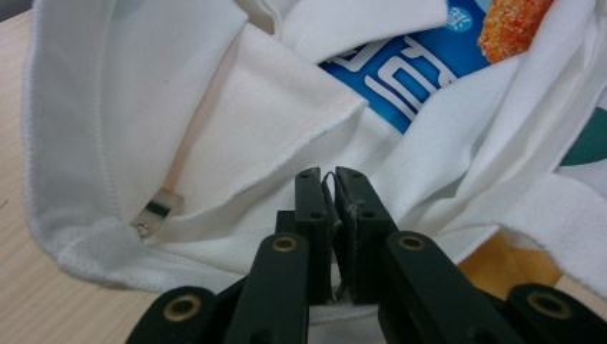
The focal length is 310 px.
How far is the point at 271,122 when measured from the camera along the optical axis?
13.3cm

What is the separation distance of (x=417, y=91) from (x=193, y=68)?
0.099 m

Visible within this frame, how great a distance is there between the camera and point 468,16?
0.157 m

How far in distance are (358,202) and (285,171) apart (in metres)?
0.041

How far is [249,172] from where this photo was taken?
115 millimetres

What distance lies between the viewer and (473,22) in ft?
0.514

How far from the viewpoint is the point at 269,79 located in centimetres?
13.7

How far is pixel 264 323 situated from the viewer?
0.049 metres

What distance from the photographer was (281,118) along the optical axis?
0.437ft

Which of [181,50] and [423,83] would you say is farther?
[423,83]

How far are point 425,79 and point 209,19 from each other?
102 mm

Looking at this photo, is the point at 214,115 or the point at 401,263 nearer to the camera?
the point at 401,263

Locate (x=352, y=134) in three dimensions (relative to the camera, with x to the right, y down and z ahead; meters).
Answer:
(0.020, -0.016, 0.128)

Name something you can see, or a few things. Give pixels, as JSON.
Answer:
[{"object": "metal snap", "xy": [153, 211]}]

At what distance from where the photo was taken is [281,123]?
0.133 m

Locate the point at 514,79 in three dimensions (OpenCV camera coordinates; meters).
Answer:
(0.079, -0.035, 0.116)

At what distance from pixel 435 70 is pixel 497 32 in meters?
0.043

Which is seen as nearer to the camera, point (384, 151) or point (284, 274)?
point (284, 274)
